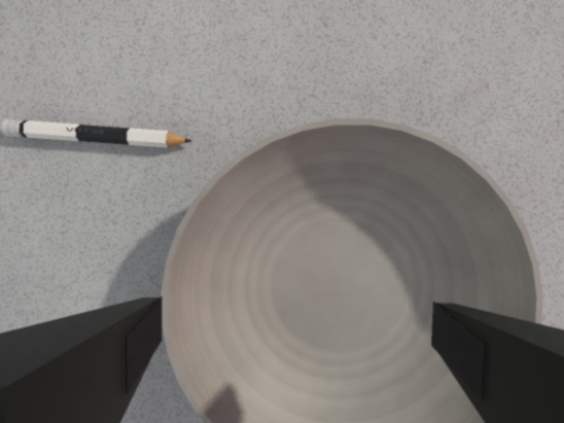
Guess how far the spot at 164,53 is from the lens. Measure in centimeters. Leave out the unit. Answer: 24.0
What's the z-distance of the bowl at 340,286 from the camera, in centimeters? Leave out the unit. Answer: 25.0
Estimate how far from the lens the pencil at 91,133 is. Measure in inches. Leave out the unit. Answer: 9.3
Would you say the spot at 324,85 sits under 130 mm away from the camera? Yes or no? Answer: no
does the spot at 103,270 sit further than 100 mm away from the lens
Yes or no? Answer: yes
